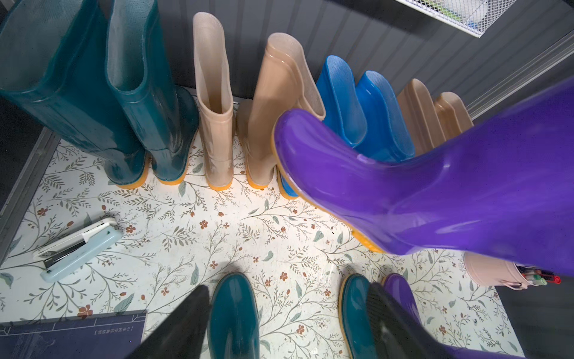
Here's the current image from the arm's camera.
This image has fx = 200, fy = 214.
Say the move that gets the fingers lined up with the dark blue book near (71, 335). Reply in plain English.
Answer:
Just 31.5 cm to the left and 23.5 cm down.
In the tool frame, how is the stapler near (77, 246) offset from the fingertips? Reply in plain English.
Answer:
The TCP reaches the stapler near (77, 246) after a tool-frame translation of 33.6 cm to the left, 14.7 cm down and 18.0 cm forward.
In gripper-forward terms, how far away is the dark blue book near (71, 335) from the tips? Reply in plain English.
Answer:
10.3 cm more.
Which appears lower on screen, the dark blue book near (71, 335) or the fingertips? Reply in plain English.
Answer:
The dark blue book near (71, 335) is lower in the picture.
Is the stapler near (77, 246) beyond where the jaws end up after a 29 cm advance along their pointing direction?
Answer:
no
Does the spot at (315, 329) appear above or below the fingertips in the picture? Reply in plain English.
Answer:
In the picture, the spot at (315, 329) is below the fingertips.
